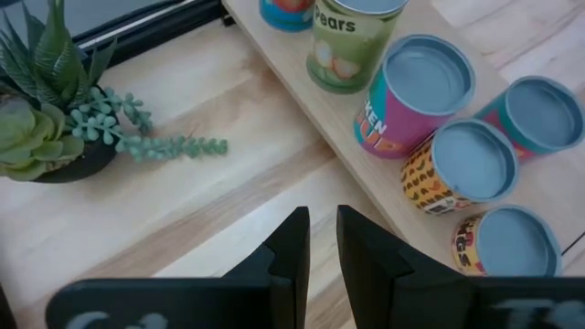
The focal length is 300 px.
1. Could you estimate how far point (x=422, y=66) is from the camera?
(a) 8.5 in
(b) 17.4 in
a
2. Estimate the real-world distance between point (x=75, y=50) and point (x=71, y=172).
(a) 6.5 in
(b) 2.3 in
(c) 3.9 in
c
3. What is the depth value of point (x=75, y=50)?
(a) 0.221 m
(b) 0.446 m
a
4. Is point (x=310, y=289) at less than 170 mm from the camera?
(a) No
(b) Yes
a
